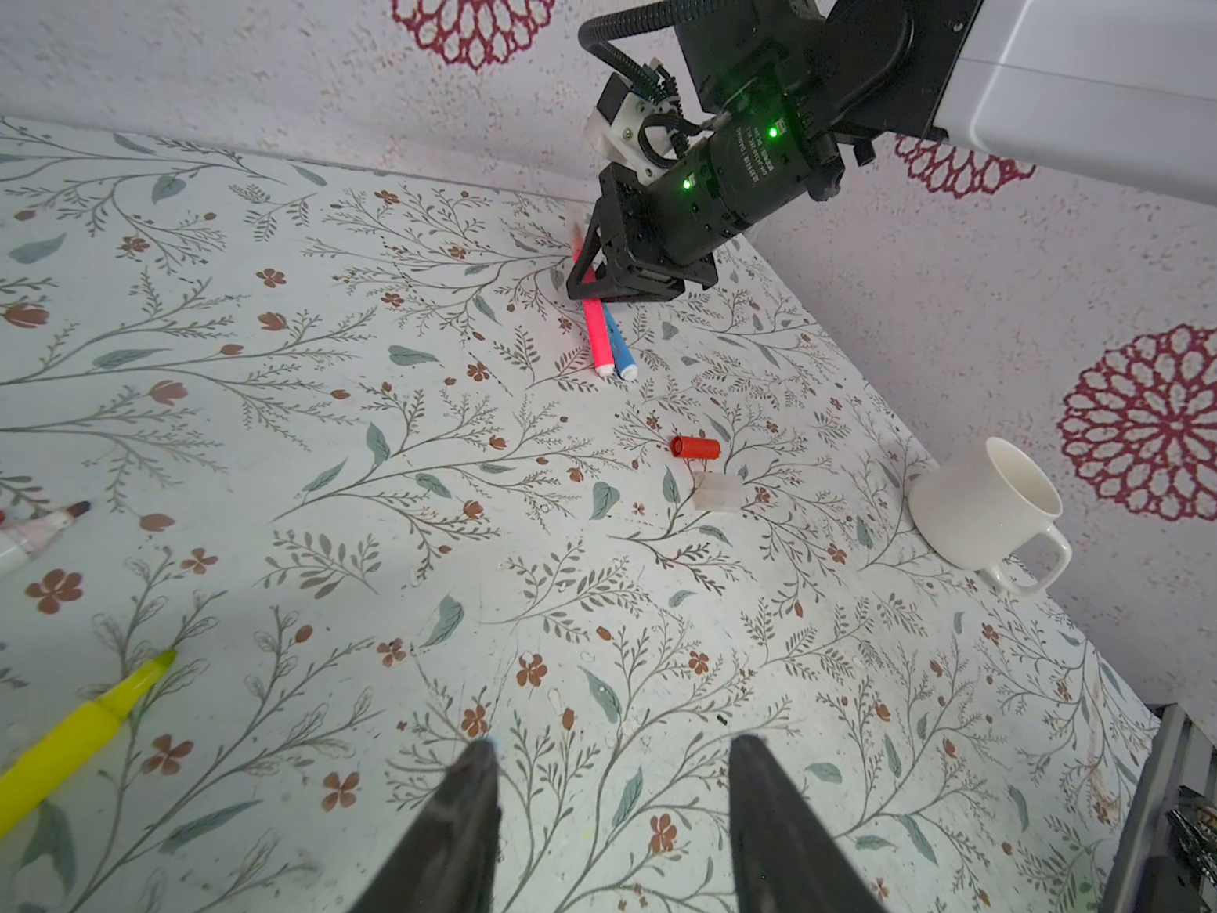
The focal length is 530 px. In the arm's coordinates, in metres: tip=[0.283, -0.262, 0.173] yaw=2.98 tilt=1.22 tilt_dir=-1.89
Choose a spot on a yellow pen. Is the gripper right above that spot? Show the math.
Yellow pen: at (61, 755)
Where the gripper would land: (442, 876)
Gap right in the image: about -0.135 m
Gap up in the image: about 0.026 m
Image right, in the arm's axes = (cos(yaw), sin(yaw)) = (cos(2.98), sin(2.98)) = (-0.987, 0.161)
Image up, in the arm's axes = (-sin(yaw), cos(yaw)) = (-0.161, -0.987)
Move = gap right * image right + gap up * image up = -0.135 * (-0.987, 0.161) + 0.026 * (-0.161, -0.987) = (0.129, -0.047) m
Target = tip + move = (0.283, -0.262) + (0.129, -0.047) = (0.412, -0.309) m
Distance to move = sqrt(0.129^2 + (-0.047)^2) = 0.137 m
Lined up (within 0.02 m)? 0.137 >= 0.02, so no
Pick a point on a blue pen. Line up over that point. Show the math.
Blue pen: at (619, 347)
Where the gripper would land: (442, 876)
Gap right in the image: about 0.074 m
Gap up in the image: about 0.343 m
Image right, in the arm's axes = (cos(yaw), sin(yaw)) = (cos(2.98), sin(2.98)) = (-0.987, 0.161)
Image up, in the arm's axes = (-sin(yaw), cos(yaw)) = (-0.161, -0.987)
Move = gap right * image right + gap up * image up = 0.074 * (-0.987, 0.161) + 0.343 * (-0.161, -0.987) = (-0.128, -0.327) m
Target = tip + move = (0.283, -0.262) + (-0.128, -0.327) = (0.155, -0.589) m
Distance to move = sqrt((-0.128)^2 + (-0.327)^2) = 0.351 m
Lined up before the move (within 0.02 m)? 0.351 >= 0.02, so no
